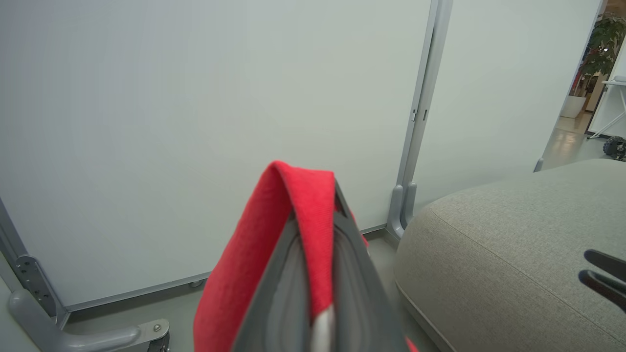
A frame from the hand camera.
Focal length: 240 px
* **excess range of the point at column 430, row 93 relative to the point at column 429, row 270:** 24.1 centimeters
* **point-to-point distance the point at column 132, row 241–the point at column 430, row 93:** 88.5 centimeters
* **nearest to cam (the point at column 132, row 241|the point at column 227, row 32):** the point at column 227, row 32
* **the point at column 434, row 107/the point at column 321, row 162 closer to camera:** the point at column 321, row 162
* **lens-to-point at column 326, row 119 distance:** 61.2 centimeters
